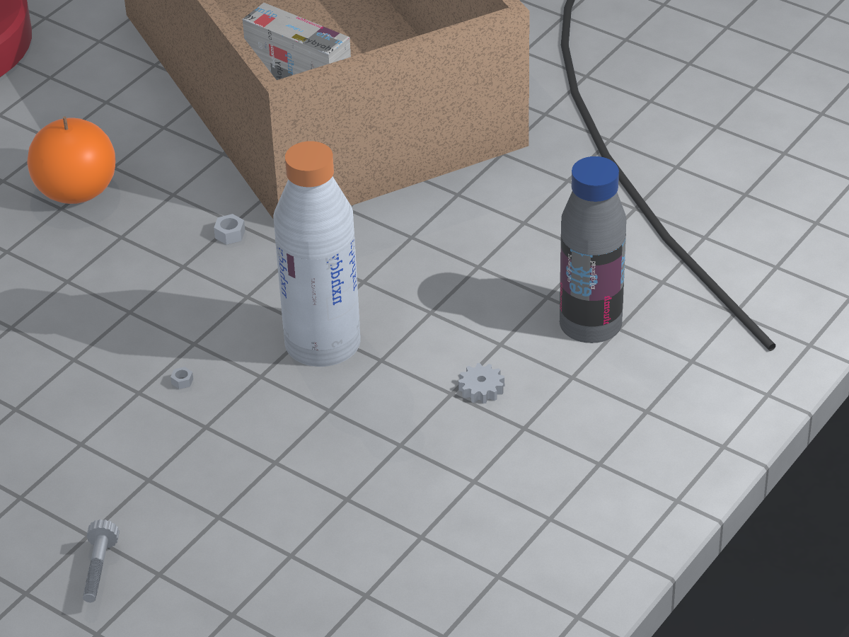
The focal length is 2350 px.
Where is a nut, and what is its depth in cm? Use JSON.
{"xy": [229, 228], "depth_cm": 166.3}
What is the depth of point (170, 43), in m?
1.771
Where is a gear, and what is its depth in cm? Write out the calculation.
Location: (481, 383)
Edges: (458, 381), (503, 384)
Size in pixels = sqrt((503 - 458)^2 + (384 - 381)^2) = 45 px
Actual size ≈ 3.0 cm
Distance from the camera = focal length * actual size / size in pixels = 2350 * 3.0 / 45 = 156.7 cm
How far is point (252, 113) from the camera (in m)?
1.631
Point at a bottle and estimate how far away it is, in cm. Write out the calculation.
Location: (592, 253)
Edges: (560, 248), (624, 250)
Size in pixels = sqrt((624 - 560)^2 + (250 - 248)^2) = 64 px
Actual size ≈ 4.2 cm
Distance from the camera = focal length * actual size / size in pixels = 2350 * 4.2 / 64 = 154.2 cm
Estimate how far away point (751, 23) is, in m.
1.833
